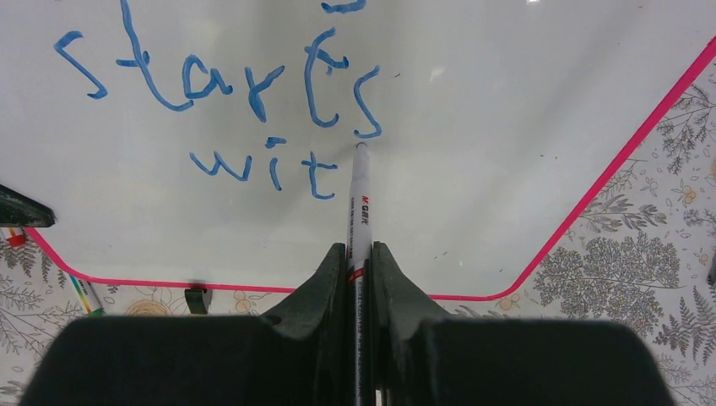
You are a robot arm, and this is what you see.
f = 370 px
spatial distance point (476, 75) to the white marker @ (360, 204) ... 3.0 inches
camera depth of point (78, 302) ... 11.8 inches
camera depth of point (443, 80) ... 6.4 inches
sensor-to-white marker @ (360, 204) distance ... 5.9 inches
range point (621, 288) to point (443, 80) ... 12.7 inches
